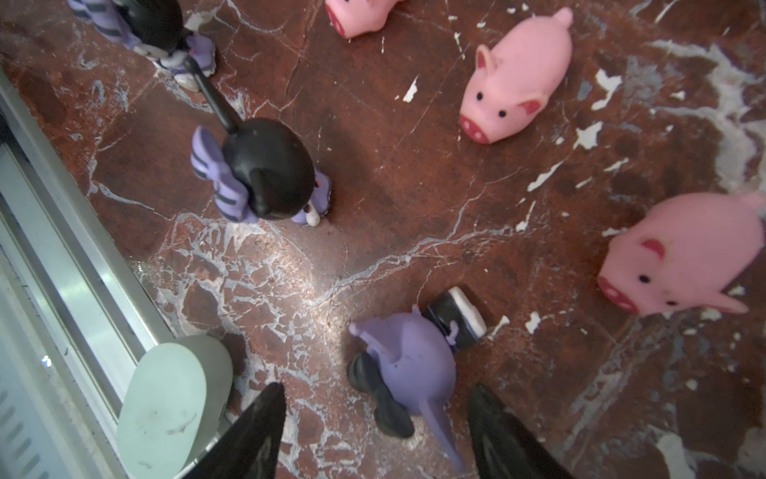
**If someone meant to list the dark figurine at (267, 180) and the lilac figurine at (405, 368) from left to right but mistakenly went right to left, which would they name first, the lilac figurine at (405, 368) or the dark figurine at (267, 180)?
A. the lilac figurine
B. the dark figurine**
A

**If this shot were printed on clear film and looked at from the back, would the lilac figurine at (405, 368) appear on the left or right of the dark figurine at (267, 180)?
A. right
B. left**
B

